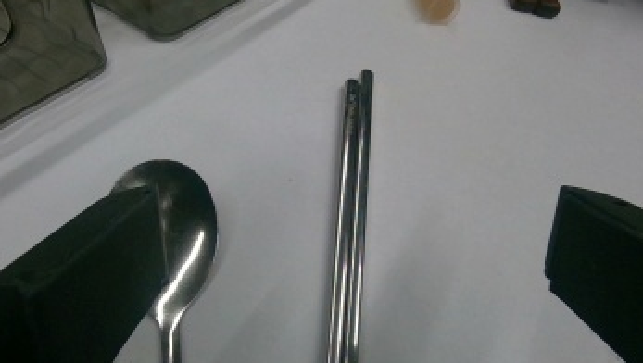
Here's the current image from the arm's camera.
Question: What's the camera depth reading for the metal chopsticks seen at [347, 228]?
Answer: 15.7 centimeters

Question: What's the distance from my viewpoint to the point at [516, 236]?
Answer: 16.9 centimeters

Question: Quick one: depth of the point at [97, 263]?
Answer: 6.3 centimeters

